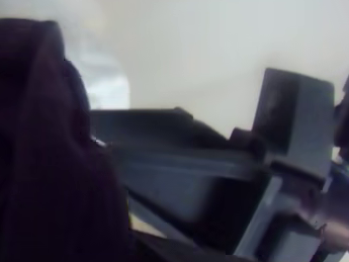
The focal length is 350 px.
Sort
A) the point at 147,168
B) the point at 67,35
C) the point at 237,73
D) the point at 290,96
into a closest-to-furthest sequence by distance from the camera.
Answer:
1. the point at 147,168
2. the point at 290,96
3. the point at 67,35
4. the point at 237,73

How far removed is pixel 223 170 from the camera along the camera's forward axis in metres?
0.145

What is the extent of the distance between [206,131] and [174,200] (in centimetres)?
10.0

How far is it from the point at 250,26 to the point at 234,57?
172 mm

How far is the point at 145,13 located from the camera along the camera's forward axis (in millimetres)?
1591

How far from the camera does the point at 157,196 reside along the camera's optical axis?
146 millimetres

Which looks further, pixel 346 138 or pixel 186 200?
pixel 346 138

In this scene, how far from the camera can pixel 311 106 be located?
190 millimetres

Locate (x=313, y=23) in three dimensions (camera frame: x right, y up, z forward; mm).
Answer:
(711, 509, 1563)

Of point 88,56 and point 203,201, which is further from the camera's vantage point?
point 88,56

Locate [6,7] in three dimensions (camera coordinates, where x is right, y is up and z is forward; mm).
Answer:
(-130, 103, 247)

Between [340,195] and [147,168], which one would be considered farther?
[340,195]

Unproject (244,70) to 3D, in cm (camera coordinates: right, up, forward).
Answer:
(34.7, 28.8, 165.6)

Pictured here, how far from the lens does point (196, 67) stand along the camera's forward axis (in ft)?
5.465

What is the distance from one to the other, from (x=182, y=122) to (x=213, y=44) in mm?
1459

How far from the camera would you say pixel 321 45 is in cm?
158.6

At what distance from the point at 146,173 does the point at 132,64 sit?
1.575 metres

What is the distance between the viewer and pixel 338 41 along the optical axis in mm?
1578

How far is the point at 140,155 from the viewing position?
0.460ft

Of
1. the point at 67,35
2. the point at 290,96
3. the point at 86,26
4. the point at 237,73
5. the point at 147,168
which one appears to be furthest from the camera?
the point at 237,73

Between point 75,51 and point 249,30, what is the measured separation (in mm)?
1377

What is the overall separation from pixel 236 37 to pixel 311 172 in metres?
1.504

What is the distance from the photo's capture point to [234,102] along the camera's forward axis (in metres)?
1.709
